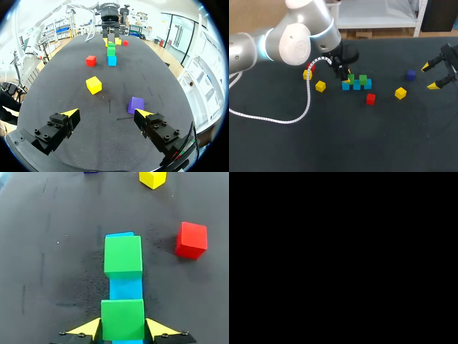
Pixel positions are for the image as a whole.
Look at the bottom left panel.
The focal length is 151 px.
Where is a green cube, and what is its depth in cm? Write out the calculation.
Location: (122, 319)
Edge pixels: (101, 319), (144, 319)
Apparent size = 144 − 101 = 43 px
Actual size ≈ 3.0 cm
Depth = focal length × actual size ÷ apparent size = 151 × 3.0 ÷ 43 = 10.5 cm
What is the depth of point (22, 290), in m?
0.181
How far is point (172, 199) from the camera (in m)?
0.202
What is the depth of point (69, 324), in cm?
16.0
